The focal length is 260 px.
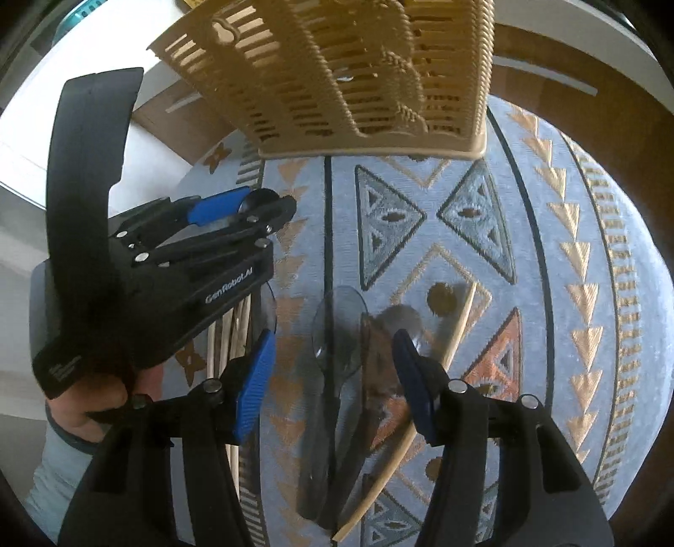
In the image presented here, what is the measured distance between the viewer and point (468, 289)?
0.128m

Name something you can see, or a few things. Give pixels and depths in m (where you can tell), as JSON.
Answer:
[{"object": "round table", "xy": [590, 295]}, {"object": "clear dark plastic spoon", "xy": [337, 333]}, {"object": "basket", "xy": [358, 80], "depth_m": 0.106}, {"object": "wooden chopstick", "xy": [402, 449], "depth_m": 0.118}]

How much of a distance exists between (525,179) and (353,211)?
0.390 ft

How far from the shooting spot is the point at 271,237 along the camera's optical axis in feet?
0.593

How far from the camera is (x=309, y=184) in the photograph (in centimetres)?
18.1

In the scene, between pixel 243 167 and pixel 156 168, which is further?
pixel 156 168

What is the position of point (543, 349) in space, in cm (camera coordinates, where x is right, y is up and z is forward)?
(11.5, -4.1, 10.5)

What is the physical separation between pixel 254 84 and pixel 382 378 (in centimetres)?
18.6

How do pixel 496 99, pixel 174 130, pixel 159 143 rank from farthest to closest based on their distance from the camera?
pixel 159 143 → pixel 174 130 → pixel 496 99

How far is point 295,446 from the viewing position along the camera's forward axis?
14.0 cm

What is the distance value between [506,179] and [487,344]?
4.04 inches

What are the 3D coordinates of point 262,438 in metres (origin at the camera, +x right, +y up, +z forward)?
(-0.051, -0.114, 0.148)

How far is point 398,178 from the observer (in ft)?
0.516

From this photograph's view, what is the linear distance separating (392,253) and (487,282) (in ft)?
0.190

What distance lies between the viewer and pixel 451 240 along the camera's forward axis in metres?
0.137

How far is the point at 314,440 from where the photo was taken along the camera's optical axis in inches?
5.39

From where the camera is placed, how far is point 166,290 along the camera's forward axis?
0.079 meters

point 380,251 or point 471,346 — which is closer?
point 471,346
